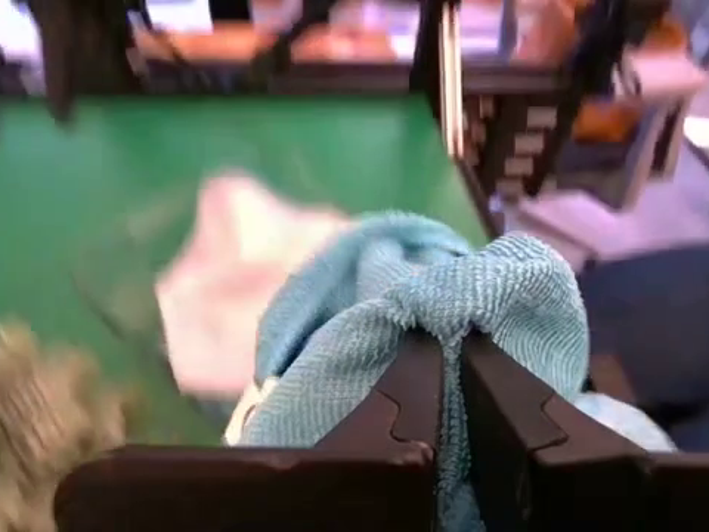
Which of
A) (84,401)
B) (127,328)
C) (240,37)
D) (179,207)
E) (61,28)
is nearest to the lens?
(84,401)

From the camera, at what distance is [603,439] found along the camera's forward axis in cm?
5.7

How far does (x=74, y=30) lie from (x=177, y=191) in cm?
22.9

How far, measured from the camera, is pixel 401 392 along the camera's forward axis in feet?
0.238

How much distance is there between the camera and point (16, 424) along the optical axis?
202 mm

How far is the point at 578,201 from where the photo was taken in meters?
1.744

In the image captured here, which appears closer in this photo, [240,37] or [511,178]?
[240,37]

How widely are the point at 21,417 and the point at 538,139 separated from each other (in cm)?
68.4

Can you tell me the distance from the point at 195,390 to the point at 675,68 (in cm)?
96.4

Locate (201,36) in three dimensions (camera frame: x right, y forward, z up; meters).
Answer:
(-0.198, 0.640, 0.299)

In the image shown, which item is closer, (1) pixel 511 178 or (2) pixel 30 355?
(2) pixel 30 355

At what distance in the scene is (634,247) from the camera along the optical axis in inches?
64.94

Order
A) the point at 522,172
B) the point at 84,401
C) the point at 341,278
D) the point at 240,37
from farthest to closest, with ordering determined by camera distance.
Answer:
the point at 522,172 → the point at 240,37 → the point at 84,401 → the point at 341,278

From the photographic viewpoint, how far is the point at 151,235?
440mm

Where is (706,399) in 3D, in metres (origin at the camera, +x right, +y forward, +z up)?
(0.403, 0.511, -0.153)

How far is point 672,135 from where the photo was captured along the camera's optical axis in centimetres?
104.8

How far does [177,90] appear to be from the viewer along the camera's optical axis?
0.564 meters

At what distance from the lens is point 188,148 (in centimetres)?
51.4

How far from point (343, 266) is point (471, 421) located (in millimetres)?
67

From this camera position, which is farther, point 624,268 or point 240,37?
point 240,37

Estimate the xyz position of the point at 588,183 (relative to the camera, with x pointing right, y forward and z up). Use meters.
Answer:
(0.562, 1.106, 0.196)

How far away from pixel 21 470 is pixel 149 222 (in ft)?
0.941

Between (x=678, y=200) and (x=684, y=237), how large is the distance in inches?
8.67
